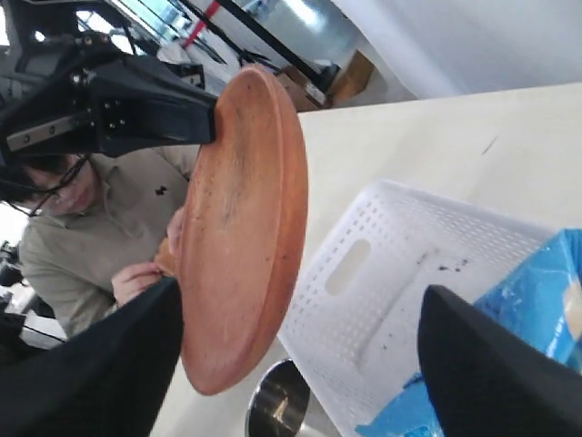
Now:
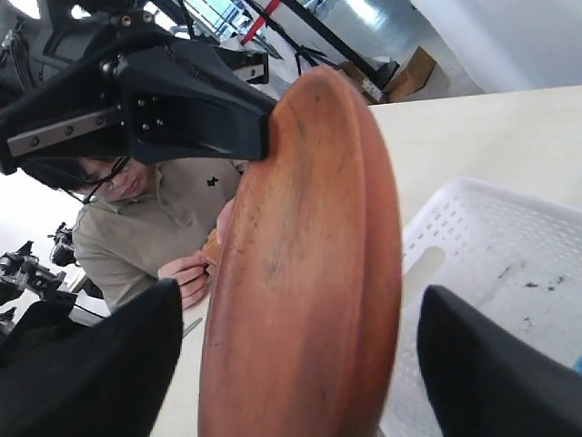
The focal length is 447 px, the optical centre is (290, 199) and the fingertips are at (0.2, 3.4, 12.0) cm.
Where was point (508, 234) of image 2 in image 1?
[421, 225]
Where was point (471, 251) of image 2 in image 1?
[392, 242]
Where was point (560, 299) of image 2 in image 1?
[464, 278]
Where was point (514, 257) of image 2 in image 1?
[428, 245]
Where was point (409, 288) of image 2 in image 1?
[342, 277]
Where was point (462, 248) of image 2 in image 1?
[384, 239]
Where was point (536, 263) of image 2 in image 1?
[446, 249]
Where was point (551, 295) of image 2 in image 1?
[458, 275]
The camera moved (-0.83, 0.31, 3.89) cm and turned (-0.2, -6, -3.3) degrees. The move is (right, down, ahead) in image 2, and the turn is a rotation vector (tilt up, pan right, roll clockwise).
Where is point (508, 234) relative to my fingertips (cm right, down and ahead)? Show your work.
Same point in image 1: (421, 225)
Lens distortion: small
Corrected for the turn = (421, 225) rotated by (0.2, 6, 3.3) degrees = (472, 234)
Disparity in x = 472 - 508 = -36 px
Pixels from centre = 472 - 290 = 182 px
Depth = (focal length * move right - pixels from centre * move ahead) / disparity = (447 * (-0.83) - 182 * 3.89) / (-36) = (-371.01 - 707.98) / (-36) = -1078.99 / (-36) = 30.0 cm
Right of the camera = (x - centre x) * depth / focal length = (508 - 290) * 30.0 / 447 = 14.6 cm
Down from the camera = (y - centre y) * depth / focal length = (234 - 199) * 30.0 / 447 = 2.3 cm
From the fingertips = (right, down, depth) - fingertips = (14.6, 2.3, 30.0) - (0.2, 3.4, 12.0) = (14.4, -1.1, 18.0) cm
Would closing now pinch that exact spot? no
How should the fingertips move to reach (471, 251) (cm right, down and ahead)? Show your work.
Same point in image 1: (392, 242)
Lens distortion: small
Corrected for the turn = (392, 242) rotated by (0.2, 6, 3.3) degrees = (440, 249)
Disparity in x = 440 - 471 = -31 px
Pixels from centre = 440 - 290 = 150 px
Depth = (focal length * move right - pixels from centre * move ahead) / disparity = (447 * (-0.83) - 150 * 3.89) / (-31) = (-371.01 - 583.5) / (-31) = -954.51 / (-31) = 30.8 cm
Right of the camera = (x - centre x) * depth / focal length = (471 - 290) * 30.8 / 447 = 12.5 cm
Down from the camera = (y - centre y) * depth / focal length = (251 - 199) * 30.8 / 447 = 3.6 cm
From the fingertips = (right, down, depth) - fingertips = (12.5, 3.6, 30.8) - (0.2, 3.4, 12.0) = (12.3, 0.2, 18.8) cm
Would closing now pinch that exact spot? no
